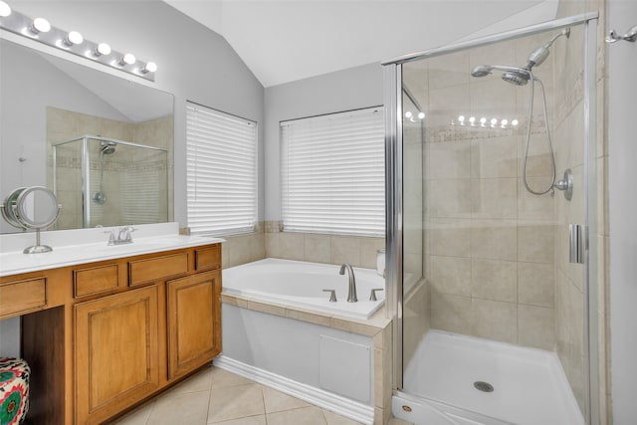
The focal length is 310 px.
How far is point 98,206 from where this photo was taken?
6.47ft

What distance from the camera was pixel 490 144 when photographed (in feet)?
5.70

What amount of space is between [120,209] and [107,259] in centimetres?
67

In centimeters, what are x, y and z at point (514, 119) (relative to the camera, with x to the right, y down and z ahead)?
(106, -50, 167)

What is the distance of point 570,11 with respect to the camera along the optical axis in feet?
5.53

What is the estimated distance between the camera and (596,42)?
1.26m

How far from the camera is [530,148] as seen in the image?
1650 mm

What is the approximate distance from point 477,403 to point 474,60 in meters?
1.78

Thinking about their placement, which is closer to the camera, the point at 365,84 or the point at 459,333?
the point at 459,333

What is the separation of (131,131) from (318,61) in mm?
1700

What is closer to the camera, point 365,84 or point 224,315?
point 224,315

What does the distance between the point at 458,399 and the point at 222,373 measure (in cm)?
149

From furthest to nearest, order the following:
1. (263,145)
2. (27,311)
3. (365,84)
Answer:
(263,145) > (365,84) > (27,311)

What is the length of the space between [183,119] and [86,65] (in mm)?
692

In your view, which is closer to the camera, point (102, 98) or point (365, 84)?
point (102, 98)

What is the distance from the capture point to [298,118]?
3.12m

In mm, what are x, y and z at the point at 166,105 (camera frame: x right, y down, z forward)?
(-1171, -830, 2385)

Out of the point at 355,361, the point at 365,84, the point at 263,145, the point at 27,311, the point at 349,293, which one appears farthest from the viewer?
the point at 263,145

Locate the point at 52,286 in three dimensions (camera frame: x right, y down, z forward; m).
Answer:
(-1.17, 0.32, 1.35)

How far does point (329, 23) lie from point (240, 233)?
6.64 feet

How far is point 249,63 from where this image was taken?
3.07 meters

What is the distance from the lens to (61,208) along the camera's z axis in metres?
1.78

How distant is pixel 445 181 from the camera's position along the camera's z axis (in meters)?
1.80
